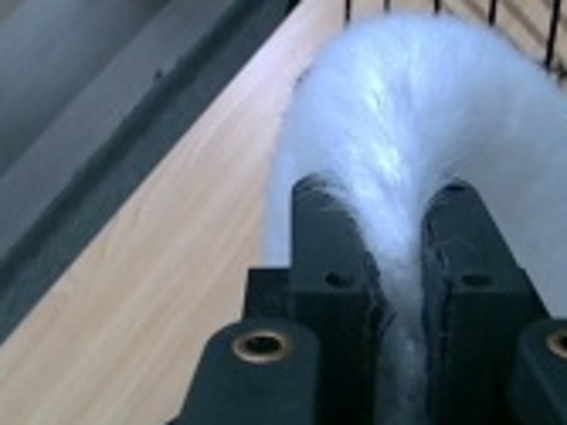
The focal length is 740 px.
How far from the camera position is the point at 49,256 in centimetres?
145.2

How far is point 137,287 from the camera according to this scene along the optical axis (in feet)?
1.751

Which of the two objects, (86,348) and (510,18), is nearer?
(86,348)

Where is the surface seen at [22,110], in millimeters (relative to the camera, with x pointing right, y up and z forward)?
(-625, 245, 1772)

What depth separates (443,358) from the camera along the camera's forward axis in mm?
81

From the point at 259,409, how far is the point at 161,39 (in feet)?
5.784

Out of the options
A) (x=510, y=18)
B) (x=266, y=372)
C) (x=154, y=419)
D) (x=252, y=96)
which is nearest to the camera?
(x=266, y=372)

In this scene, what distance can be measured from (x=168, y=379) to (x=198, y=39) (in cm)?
132.8

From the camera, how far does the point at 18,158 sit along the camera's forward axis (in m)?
1.670

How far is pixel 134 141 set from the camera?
1.565 meters

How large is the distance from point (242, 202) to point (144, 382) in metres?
0.146

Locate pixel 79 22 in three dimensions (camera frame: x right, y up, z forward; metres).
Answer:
(-0.533, 0.500, 1.930)

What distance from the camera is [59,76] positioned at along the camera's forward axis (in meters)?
1.811

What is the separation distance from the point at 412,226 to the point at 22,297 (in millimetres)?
1420

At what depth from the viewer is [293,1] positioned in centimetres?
153.0

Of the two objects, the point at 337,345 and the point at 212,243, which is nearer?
the point at 337,345

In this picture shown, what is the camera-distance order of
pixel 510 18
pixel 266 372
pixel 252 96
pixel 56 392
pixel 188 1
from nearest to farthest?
1. pixel 266 372
2. pixel 56 392
3. pixel 510 18
4. pixel 252 96
5. pixel 188 1

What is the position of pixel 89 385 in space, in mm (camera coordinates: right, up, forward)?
(-128, -115, 498)

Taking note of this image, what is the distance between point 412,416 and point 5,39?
2127 mm

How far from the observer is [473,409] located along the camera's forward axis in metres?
0.081

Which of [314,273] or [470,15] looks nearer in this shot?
[314,273]

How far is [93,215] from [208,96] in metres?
0.346

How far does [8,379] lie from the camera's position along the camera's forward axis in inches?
20.71
